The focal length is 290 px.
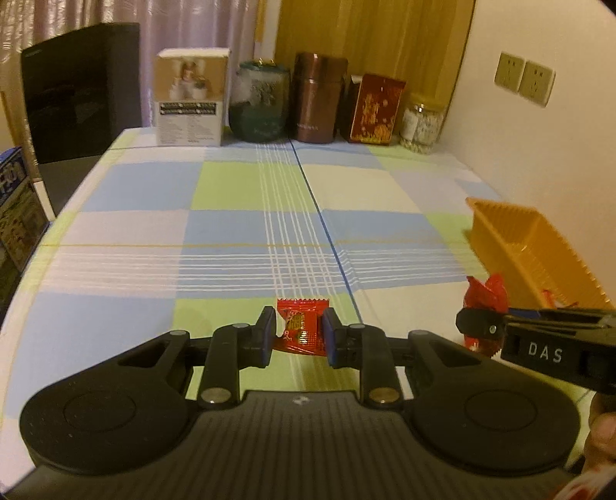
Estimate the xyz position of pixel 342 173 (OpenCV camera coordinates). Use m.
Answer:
(0.077, -0.126, 0.502)

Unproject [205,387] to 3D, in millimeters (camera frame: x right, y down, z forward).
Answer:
(-24, 36, 63)

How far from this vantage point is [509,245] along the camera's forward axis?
1.318ft

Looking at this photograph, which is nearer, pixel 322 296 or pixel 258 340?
pixel 258 340

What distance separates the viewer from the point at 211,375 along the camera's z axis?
69 mm

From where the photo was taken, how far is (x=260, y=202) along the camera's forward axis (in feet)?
1.317

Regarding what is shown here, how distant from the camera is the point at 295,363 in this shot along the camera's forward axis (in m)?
0.227

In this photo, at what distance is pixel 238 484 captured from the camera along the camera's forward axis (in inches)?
1.39

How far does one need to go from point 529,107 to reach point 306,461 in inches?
28.12

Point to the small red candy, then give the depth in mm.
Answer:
(302,326), 157 mm

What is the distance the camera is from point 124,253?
286mm

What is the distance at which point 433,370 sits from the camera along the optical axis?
0.225 ft

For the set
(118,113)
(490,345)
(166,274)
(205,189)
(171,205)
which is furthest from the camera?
(118,113)

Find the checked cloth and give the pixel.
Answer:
(246, 215)

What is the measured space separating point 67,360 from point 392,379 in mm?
264

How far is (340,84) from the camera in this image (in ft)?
1.731

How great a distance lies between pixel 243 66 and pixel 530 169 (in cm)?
63.1

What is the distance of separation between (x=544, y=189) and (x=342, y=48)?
21.29 inches

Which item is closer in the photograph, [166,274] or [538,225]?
[166,274]
